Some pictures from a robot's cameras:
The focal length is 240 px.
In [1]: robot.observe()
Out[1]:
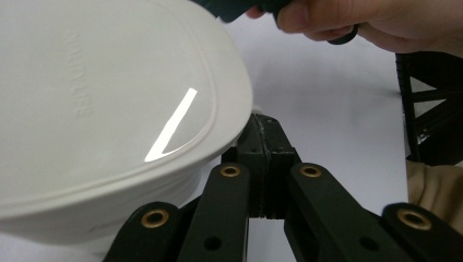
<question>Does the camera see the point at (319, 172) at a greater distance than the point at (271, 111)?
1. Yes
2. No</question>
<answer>2.</answer>
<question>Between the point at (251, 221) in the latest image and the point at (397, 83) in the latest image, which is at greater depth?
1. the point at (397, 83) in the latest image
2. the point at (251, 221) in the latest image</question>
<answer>1.</answer>
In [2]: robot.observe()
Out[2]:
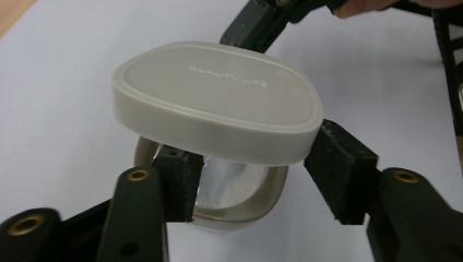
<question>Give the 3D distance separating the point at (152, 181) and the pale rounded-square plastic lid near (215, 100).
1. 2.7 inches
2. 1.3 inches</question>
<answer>2.</answer>
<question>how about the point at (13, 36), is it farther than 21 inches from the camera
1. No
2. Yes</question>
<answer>1.</answer>
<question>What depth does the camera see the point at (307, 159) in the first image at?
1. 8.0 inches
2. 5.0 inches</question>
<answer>1.</answer>
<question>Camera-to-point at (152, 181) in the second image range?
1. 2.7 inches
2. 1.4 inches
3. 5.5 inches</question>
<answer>1.</answer>
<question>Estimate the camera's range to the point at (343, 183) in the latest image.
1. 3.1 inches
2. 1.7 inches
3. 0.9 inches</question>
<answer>1.</answer>
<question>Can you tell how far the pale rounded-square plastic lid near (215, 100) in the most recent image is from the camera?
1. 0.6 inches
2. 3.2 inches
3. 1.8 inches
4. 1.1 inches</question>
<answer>2.</answer>
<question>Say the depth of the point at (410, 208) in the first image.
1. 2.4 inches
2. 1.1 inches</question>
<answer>1.</answer>
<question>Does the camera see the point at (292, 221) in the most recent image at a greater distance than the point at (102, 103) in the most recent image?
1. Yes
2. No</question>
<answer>2.</answer>
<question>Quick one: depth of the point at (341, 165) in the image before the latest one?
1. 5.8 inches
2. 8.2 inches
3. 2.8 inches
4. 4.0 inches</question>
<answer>2.</answer>
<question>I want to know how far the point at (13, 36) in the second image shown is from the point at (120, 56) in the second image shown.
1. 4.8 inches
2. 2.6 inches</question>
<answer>1.</answer>
